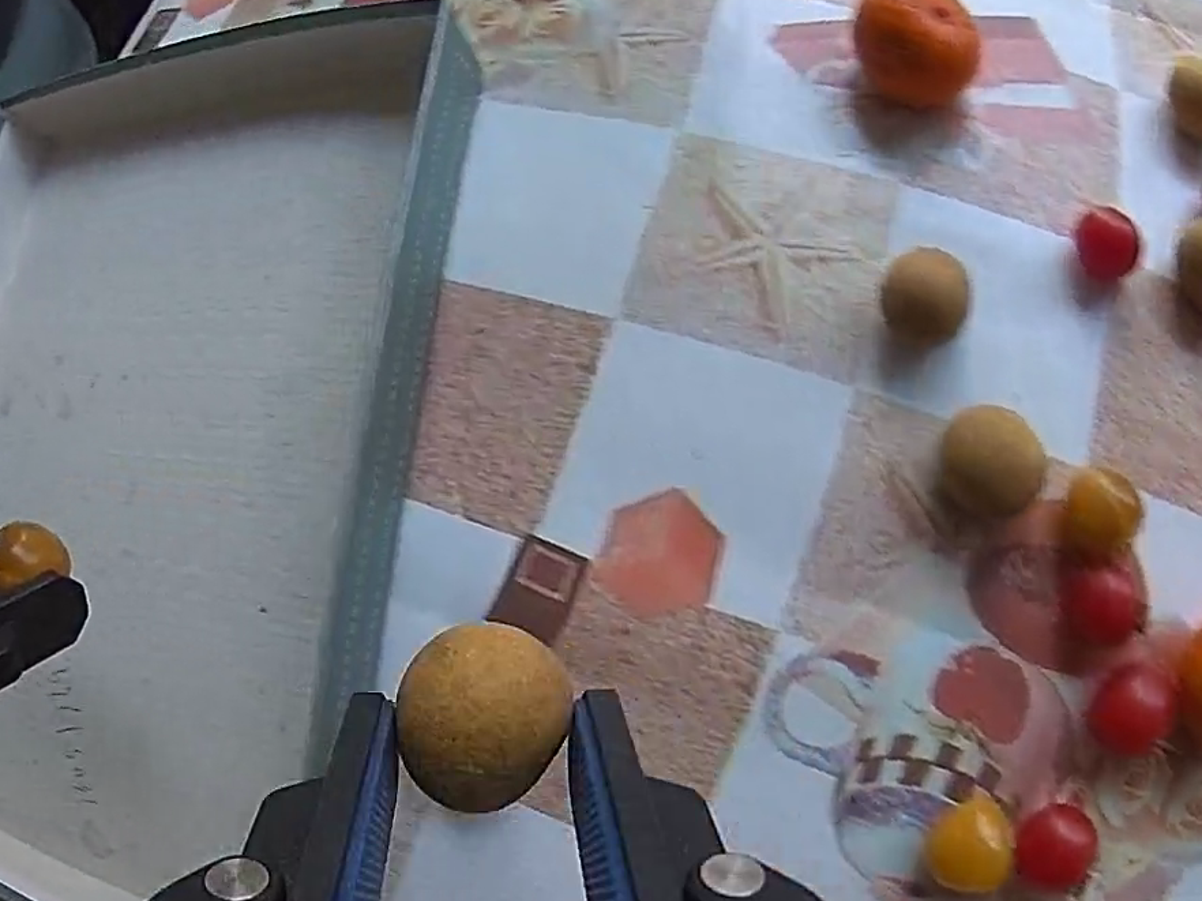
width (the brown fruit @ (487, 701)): 0.023 meters.
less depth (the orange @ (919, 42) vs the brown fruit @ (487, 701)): The brown fruit.
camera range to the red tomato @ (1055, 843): 0.144 meters.
